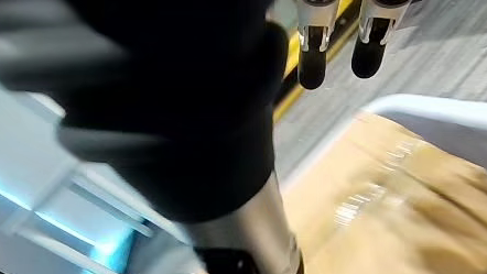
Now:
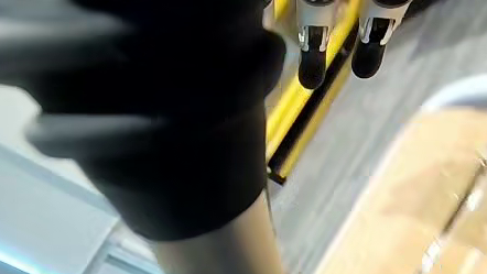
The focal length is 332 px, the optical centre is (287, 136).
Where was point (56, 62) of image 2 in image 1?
on the gripper
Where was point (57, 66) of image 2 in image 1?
on the gripper
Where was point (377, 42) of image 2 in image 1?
on the gripper
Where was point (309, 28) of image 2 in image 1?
on the gripper
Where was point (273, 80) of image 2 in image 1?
on the gripper
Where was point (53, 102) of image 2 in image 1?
on the gripper
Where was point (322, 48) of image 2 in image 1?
on the gripper
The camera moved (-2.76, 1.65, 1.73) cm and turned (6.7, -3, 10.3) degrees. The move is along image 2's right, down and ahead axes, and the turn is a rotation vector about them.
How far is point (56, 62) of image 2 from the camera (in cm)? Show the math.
In image 1: it moves with the camera, so can't triangulate
Estimated depth ≈ 4.5 cm
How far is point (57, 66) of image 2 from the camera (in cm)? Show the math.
In image 1: it moves with the camera, so can't triangulate
Estimated depth ≈ 4.6 cm
